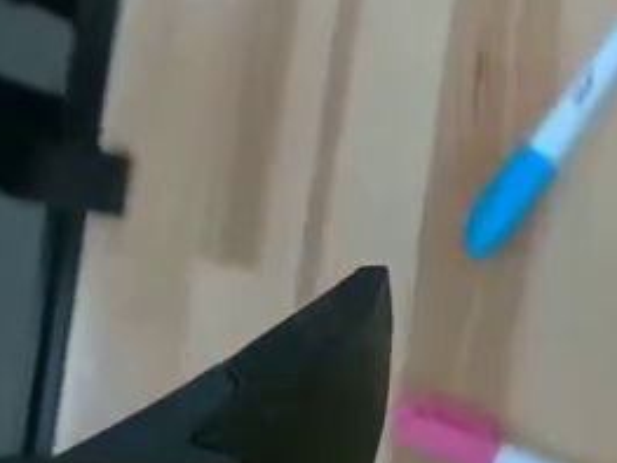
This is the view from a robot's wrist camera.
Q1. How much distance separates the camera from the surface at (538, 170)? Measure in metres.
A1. 0.229m

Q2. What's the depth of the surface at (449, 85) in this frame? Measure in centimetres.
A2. 24.9cm

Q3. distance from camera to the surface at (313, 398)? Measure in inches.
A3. 3.0in

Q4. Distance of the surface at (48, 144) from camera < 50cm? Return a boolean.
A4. True

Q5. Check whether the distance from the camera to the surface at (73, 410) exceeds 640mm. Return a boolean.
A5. False

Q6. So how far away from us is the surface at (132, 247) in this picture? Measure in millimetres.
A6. 314mm

